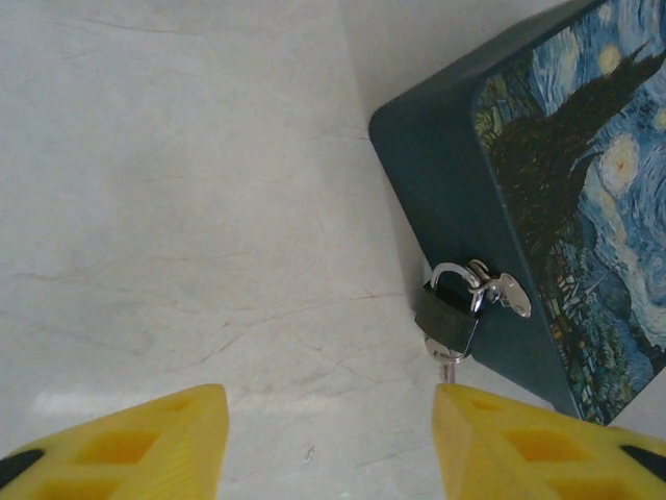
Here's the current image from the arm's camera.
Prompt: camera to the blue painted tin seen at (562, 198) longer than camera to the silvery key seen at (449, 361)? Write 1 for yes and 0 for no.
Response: 0

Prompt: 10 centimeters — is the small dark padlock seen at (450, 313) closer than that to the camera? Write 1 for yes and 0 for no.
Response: 0

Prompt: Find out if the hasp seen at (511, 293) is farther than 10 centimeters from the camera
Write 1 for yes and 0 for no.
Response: 1

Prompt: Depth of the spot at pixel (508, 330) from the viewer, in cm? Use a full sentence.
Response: The distance between the lens and the spot at pixel (508, 330) is 18.9 centimeters.

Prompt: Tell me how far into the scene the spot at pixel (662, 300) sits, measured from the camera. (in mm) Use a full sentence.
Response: Along the camera's viewing axis, the spot at pixel (662, 300) is 189 millimeters out.

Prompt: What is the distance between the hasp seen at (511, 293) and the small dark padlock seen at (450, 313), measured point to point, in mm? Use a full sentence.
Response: A string stretched from the hasp seen at (511, 293) to the small dark padlock seen at (450, 313) would measure 38 millimeters.

